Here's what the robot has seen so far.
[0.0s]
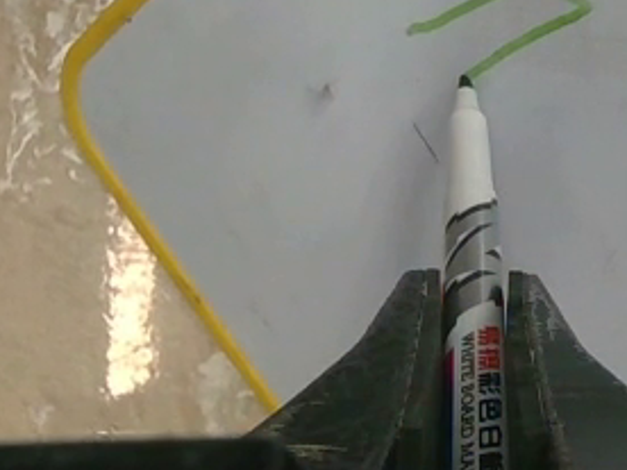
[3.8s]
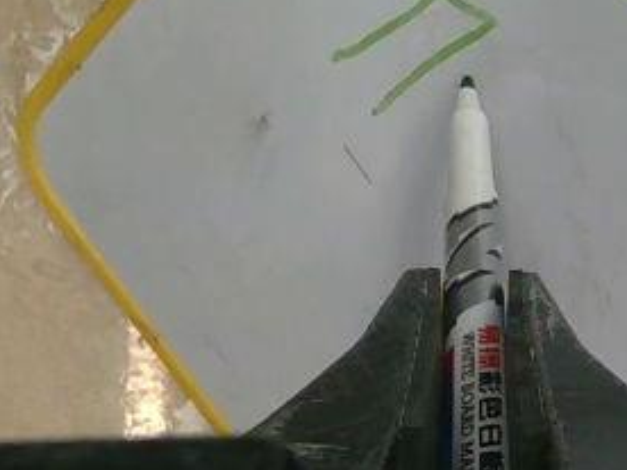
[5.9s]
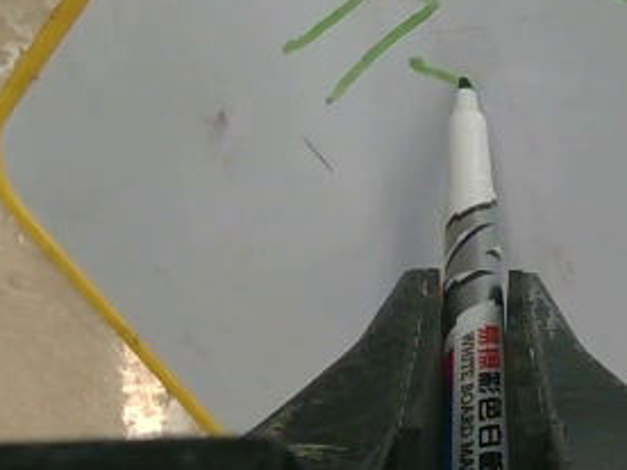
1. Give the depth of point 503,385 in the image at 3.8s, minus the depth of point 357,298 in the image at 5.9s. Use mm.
-111
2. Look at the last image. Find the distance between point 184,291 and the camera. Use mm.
263
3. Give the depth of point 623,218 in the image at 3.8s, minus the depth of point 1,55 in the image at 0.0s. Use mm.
-116
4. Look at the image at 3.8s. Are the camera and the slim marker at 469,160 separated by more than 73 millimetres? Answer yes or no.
yes
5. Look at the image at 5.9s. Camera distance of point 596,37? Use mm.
158
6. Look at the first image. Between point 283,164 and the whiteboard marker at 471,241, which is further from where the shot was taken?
point 283,164
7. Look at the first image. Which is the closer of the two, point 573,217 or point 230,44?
point 573,217
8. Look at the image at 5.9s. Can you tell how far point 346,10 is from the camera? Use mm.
188
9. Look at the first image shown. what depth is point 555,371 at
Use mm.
101
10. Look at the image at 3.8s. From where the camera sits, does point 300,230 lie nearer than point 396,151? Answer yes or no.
no
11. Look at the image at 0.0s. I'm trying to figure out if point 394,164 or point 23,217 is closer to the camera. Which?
point 394,164
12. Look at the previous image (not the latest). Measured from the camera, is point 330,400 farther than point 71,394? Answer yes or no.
no
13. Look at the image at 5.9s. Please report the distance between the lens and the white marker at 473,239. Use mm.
144
